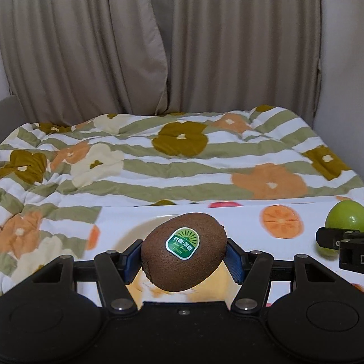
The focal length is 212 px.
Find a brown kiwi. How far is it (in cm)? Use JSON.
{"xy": [184, 255], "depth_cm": 11.9}
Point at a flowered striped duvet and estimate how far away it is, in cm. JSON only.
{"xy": [187, 158], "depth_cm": 86.2}
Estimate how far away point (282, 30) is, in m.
0.892
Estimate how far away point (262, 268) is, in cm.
8.6
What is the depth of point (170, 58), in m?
1.004
